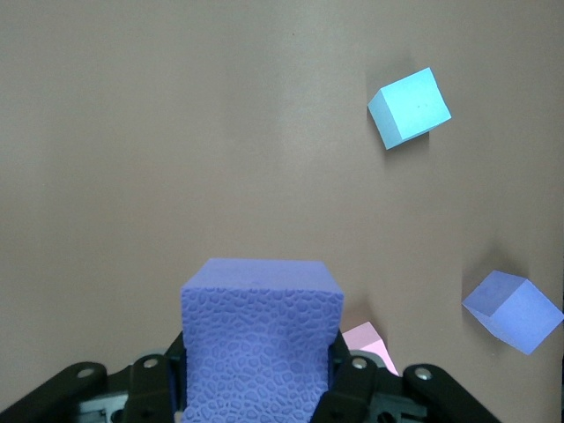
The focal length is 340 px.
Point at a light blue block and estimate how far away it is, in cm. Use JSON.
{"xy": [408, 107], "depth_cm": 36.6}
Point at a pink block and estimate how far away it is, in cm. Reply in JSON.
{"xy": [363, 338], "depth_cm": 38.8}
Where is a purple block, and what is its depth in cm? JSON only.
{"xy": [514, 310], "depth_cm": 37.0}
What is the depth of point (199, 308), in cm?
12.5
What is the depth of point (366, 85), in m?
0.423
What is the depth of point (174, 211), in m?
0.427
